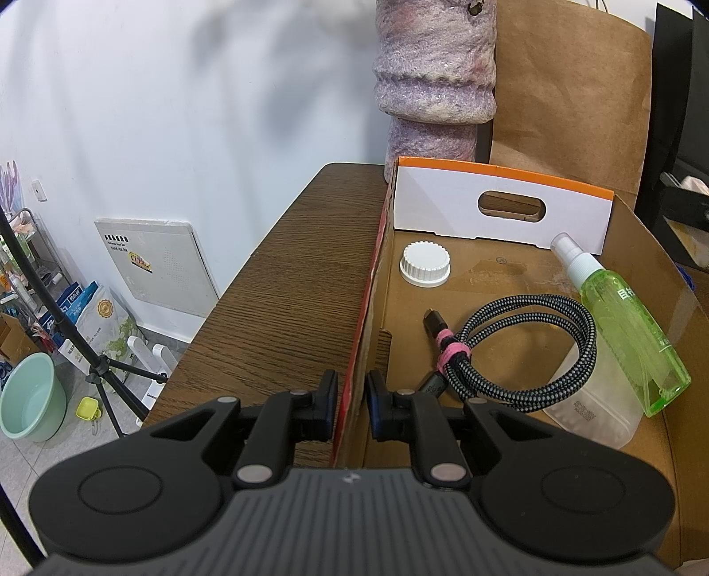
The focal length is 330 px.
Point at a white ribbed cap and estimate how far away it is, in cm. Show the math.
Pixel: (424, 264)
Edge pixels: (399, 262), (450, 266)
Apparent span = sqrt((450 - 399)**2 + (266 - 262)**2) = 51 px
Physical span ~ 3.9 cm
Distance from the camera = focal length * physical span / apparent span = 330 * 3.9 / 51 = 25.2 cm
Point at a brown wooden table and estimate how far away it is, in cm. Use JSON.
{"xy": [284, 284], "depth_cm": 26.3}
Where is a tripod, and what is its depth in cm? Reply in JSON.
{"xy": [95, 368], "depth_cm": 50.2}
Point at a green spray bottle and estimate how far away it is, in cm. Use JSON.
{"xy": [629, 328], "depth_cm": 12.6}
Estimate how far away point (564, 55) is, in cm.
22.9
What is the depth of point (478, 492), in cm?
5.0
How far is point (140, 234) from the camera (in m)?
0.696
